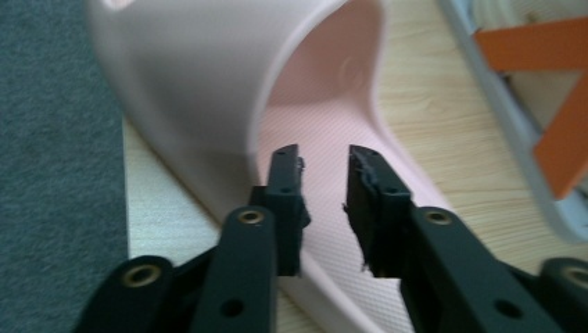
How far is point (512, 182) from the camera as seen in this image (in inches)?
8.54

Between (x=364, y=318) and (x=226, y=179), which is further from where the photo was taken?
(x=364, y=318)

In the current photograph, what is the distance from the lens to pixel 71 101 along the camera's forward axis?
776mm

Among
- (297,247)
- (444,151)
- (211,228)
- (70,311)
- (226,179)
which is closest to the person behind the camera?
(297,247)

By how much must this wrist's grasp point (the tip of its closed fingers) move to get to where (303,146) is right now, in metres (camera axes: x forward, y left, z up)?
(0.057, 0.005, 0.019)

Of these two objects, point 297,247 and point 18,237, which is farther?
point 18,237

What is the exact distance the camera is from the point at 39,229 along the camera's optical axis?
0.660 m

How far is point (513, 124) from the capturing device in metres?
0.226

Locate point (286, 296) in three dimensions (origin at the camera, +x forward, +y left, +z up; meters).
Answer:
(0.139, 0.004, -0.060)

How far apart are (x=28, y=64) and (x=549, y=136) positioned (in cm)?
106.8

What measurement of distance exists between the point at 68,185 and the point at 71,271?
19.9 centimetres

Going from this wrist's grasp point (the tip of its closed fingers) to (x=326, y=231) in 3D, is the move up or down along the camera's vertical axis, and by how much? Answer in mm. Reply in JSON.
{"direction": "down", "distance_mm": 26}

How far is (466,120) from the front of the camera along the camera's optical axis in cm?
22.6

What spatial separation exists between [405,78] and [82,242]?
0.759 meters

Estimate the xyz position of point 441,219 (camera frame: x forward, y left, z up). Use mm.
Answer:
(74, -36, -13)

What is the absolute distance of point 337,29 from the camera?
0.553 ft

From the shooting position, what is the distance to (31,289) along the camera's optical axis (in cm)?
62.1

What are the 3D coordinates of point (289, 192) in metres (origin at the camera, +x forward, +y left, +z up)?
(0.079, 0.001, -0.007)

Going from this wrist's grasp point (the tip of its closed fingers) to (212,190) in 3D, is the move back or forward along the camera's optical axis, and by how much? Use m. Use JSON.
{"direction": "forward", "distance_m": 0.021}

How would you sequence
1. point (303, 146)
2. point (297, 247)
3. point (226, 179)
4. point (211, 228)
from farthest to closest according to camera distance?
point (303, 146), point (211, 228), point (226, 179), point (297, 247)

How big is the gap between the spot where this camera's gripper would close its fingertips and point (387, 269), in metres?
0.039

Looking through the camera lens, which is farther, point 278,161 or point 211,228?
point 211,228

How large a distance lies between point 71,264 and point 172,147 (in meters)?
0.711

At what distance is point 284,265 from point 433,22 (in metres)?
0.264

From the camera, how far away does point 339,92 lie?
18.6 centimetres

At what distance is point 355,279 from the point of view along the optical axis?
15.1cm

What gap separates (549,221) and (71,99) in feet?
3.195
